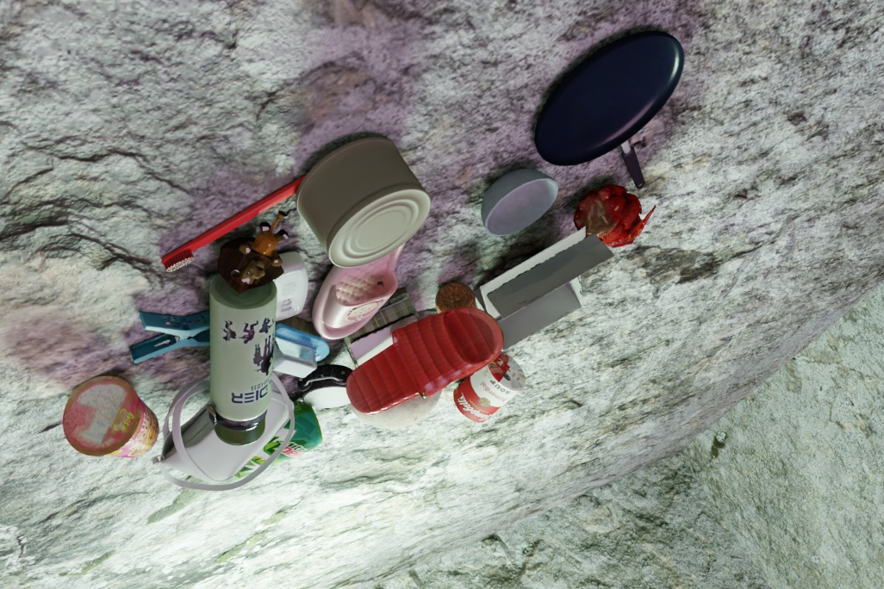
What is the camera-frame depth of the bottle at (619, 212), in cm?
113.1
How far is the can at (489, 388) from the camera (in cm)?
149.8
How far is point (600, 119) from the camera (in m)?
1.002
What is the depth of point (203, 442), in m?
1.027
